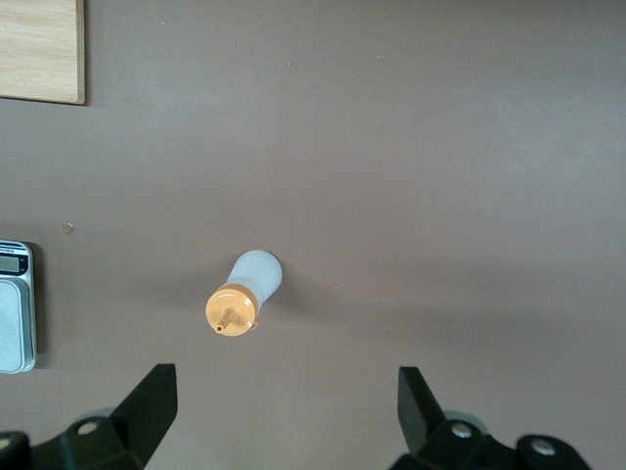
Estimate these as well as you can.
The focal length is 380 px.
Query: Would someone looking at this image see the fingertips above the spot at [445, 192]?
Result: No.
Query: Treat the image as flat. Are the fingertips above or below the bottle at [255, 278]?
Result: In the image, the fingertips are below the bottle at [255, 278].
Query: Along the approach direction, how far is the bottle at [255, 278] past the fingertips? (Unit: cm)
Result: Estimated 29.1 cm.
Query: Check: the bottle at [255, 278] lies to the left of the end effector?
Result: Yes.
